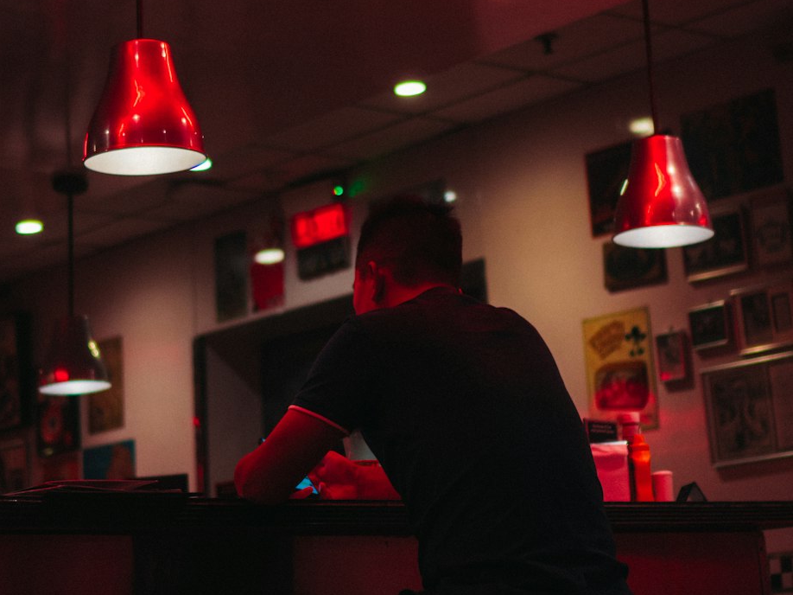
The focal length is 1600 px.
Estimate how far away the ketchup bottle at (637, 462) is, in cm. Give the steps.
Opposite edges: (631, 413), (646, 502)
True span ≈ 23.5 cm
Span in pixels = √((646 − 631)² + (502 − 413)²) = 90 px
Distance = focal length × true span ÷ span in pixels = 1600 × 23.5 ÷ 90 = 417.8 cm
